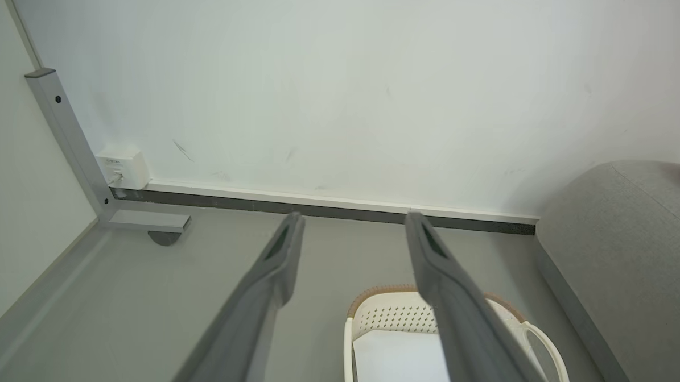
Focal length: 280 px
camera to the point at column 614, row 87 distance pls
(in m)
0.568 metres
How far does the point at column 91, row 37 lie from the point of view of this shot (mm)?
545 millimetres
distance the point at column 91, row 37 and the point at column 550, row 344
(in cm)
97.4 centimetres
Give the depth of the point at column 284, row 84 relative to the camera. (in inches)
23.3 inches
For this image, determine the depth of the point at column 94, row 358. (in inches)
17.9 inches
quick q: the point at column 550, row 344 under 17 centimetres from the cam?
no
